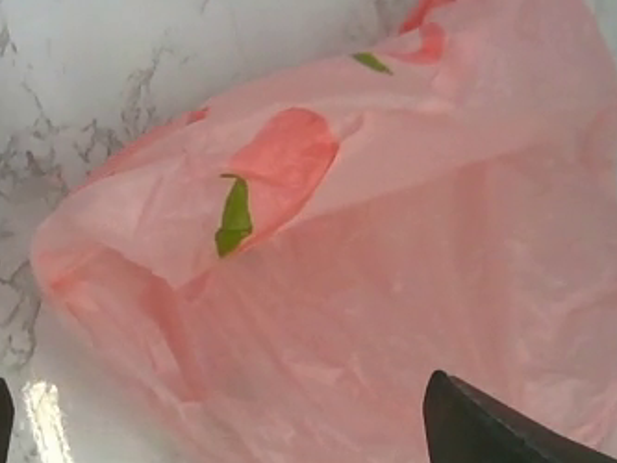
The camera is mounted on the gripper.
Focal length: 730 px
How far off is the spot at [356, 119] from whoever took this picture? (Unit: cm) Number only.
25.4
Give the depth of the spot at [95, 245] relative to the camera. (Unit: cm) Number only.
22.2
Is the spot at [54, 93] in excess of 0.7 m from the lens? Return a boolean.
false
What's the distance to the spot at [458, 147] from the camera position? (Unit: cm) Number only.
31.8
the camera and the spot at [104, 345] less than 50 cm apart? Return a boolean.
true
